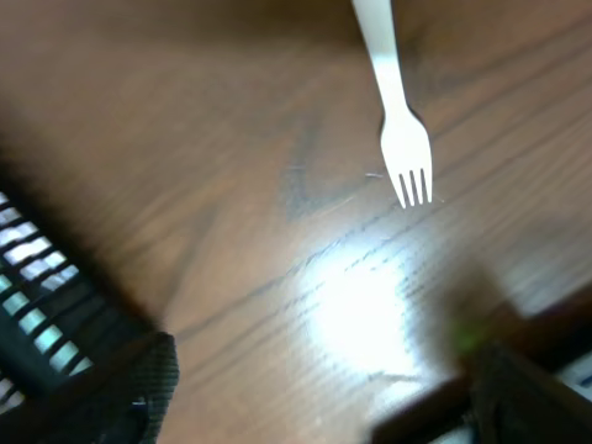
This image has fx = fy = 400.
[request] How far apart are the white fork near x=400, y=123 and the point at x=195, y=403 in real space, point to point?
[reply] 24.0 cm
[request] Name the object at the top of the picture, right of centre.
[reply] It is a white fork.
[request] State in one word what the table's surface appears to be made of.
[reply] Wood
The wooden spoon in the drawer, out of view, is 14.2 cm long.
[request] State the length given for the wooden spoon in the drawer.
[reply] The wooden spoon is given as 14.2 cm long.
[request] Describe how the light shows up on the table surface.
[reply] A bright white glare reflects off the table near the lower middle of the picture.
